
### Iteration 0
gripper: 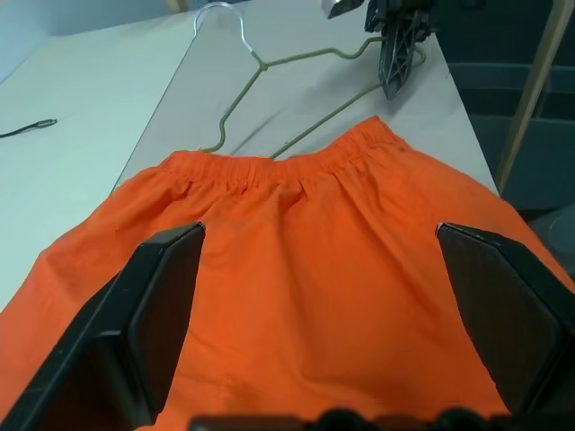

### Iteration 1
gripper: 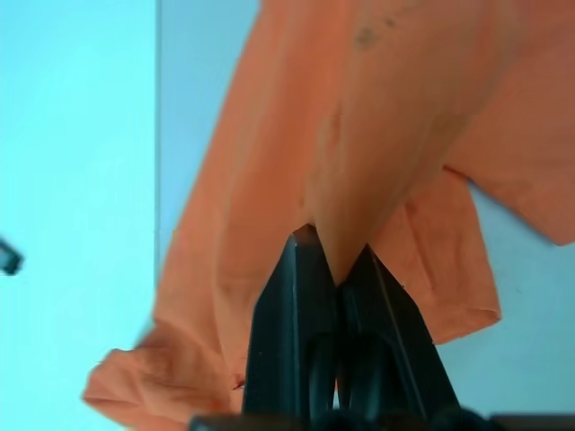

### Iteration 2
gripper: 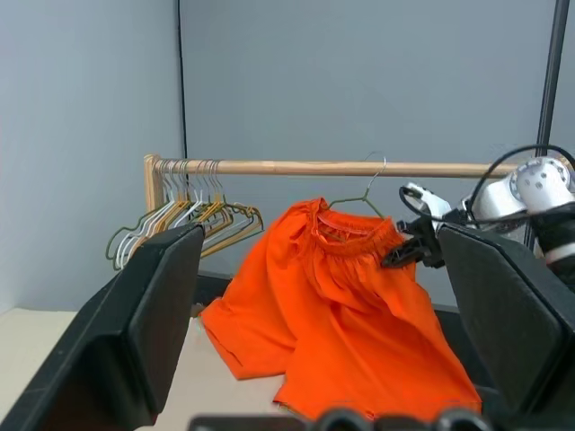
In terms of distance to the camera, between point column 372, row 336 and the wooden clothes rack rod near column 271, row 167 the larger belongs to the wooden clothes rack rod near column 271, row 167.
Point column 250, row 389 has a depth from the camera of 50.9 centimetres.
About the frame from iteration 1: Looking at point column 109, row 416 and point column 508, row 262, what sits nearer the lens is point column 508, row 262.
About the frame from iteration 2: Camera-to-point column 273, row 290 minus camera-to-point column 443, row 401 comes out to 13.7 centimetres.
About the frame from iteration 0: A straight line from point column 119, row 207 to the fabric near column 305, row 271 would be 17.5 centimetres long.
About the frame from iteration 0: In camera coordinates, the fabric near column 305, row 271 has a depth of 24.5 centimetres.
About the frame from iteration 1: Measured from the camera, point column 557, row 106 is 15.0 centimetres away.
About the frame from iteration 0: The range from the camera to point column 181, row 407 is 20.2 centimetres.
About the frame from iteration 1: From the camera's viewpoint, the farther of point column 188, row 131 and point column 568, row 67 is point column 188, row 131.
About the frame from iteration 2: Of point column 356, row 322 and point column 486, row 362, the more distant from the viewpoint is point column 356, row 322.
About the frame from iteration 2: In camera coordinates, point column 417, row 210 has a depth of 47.0 centimetres.
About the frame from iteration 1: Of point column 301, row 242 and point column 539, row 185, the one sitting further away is point column 539, row 185.
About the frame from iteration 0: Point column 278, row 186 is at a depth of 30.2 centimetres.
